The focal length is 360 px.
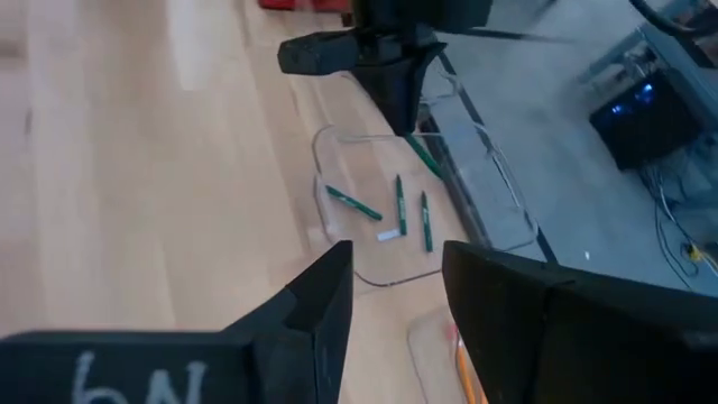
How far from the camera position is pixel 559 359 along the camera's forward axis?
5.5 centimetres

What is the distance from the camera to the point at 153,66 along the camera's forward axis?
0.445 meters

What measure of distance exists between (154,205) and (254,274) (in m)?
0.124

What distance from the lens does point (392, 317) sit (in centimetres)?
42.2

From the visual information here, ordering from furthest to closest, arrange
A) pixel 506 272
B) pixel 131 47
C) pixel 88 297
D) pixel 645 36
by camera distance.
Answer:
pixel 645 36, pixel 131 47, pixel 88 297, pixel 506 272

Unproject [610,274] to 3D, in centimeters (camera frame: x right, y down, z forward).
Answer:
(139.3, 40.5, 197.0)

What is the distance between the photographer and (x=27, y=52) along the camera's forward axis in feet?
1.288

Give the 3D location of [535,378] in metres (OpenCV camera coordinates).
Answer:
(0.030, 0.030, 0.061)

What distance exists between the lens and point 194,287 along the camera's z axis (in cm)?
35.4

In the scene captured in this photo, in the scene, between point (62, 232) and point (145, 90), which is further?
point (145, 90)

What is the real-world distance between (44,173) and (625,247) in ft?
8.616

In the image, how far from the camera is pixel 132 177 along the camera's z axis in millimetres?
378

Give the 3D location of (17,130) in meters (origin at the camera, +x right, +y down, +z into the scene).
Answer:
(-0.333, -0.068, 0.355)

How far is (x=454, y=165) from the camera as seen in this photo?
55.3 centimetres

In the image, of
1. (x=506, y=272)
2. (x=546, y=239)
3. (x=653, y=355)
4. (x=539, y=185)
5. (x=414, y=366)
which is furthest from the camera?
(x=539, y=185)

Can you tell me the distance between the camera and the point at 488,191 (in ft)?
1.780

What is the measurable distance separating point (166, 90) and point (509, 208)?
19.11 inches

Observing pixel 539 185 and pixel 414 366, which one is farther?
pixel 539 185

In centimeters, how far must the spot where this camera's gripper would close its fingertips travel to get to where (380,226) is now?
36.5

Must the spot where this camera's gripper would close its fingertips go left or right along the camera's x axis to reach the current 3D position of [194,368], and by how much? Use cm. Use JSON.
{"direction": "left", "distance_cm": 2.6}

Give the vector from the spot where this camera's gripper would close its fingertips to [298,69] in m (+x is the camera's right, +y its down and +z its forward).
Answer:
(-0.049, -0.107, 0.137)

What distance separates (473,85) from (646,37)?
1.355 m

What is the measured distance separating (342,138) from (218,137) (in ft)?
0.544

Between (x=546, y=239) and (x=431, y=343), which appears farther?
(x=546, y=239)

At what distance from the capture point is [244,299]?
14.46 inches

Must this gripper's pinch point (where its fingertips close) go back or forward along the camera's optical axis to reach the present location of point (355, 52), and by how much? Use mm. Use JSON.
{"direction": "forward", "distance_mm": 137}

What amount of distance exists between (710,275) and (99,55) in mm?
3330
